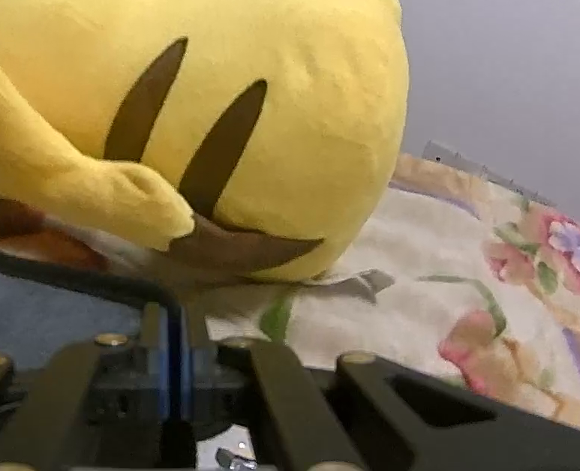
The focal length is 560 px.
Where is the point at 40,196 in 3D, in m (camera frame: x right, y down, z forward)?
(-0.140, -0.021, 0.291)

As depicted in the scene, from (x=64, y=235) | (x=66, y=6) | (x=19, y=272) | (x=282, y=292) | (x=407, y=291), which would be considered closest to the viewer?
(x=19, y=272)

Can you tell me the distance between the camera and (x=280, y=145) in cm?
31.8

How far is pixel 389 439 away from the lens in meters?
0.07

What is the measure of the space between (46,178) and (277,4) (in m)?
0.17

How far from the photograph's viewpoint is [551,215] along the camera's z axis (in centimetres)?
69.7

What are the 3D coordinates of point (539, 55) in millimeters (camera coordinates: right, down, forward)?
(660, -436, 1276)

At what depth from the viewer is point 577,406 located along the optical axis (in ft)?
1.40

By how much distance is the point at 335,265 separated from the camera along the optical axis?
1.467 ft

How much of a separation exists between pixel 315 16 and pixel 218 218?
0.14 metres

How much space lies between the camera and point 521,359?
0.45m

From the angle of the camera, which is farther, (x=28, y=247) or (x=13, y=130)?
(x=28, y=247)

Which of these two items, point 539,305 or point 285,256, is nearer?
point 285,256

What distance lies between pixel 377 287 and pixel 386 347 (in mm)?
59

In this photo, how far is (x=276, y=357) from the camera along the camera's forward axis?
0.10 meters

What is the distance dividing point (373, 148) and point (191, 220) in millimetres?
118

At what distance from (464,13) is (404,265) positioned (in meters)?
1.00

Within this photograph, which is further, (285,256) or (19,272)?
(285,256)

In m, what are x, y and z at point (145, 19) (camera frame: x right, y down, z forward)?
(-0.089, -0.138, 0.326)

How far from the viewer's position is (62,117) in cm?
32.2

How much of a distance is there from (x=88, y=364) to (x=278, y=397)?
0.107 feet

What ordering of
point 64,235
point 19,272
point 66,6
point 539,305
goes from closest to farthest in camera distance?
point 19,272
point 66,6
point 64,235
point 539,305

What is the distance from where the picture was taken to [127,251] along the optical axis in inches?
14.74
